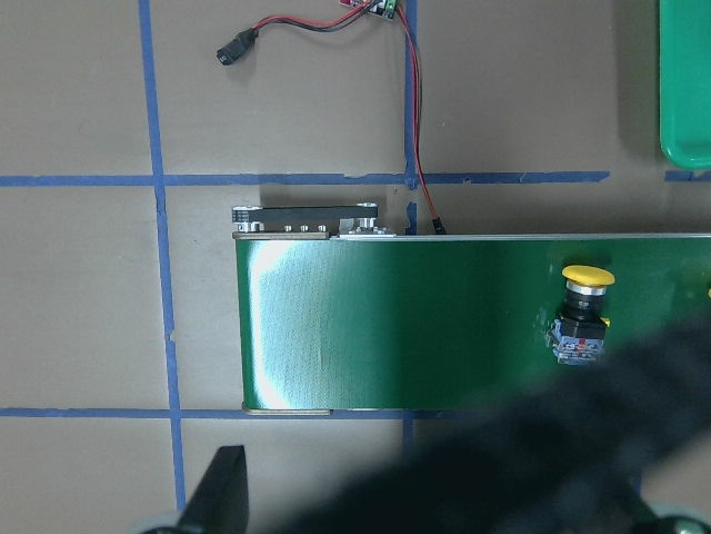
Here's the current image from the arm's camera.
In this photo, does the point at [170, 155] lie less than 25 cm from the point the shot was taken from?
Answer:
no
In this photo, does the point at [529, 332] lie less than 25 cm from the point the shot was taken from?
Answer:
no
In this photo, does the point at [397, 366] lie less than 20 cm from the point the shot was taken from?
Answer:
no
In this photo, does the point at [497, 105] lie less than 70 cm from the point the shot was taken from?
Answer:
yes
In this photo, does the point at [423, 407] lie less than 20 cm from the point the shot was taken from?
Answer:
no
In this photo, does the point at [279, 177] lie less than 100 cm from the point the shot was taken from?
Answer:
yes
